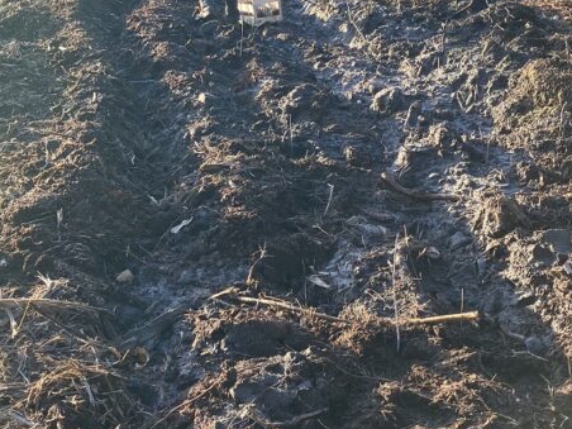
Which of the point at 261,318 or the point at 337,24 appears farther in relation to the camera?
the point at 337,24

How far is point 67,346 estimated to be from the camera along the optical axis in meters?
3.72

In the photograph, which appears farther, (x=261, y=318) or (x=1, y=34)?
(x=1, y=34)

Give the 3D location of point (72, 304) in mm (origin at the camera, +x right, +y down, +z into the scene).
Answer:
(-1333, 561, 3978)

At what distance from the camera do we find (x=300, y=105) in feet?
19.9

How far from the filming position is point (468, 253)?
4.44m

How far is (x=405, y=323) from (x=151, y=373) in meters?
1.52

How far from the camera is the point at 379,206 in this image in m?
4.98

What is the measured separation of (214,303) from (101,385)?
2.91 feet

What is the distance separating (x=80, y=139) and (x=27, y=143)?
520 mm

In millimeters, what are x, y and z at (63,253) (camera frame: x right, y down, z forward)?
(-1549, 273, 4426)

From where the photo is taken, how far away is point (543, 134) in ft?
17.1

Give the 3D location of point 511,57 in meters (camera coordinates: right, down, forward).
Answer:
(2.13, -1.48, 6.05)

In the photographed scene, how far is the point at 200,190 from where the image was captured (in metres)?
5.03

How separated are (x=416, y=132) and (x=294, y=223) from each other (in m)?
1.64

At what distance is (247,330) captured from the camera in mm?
3772

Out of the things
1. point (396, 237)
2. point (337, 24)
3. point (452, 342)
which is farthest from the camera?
point (337, 24)

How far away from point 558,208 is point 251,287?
222 centimetres

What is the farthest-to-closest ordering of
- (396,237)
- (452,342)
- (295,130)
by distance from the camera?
1. (295,130)
2. (396,237)
3. (452,342)

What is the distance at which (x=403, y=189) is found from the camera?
5.06 m

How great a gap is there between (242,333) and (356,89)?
3.48 m

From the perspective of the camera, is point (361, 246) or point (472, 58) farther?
point (472, 58)

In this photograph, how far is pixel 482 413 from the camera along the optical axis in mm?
3216
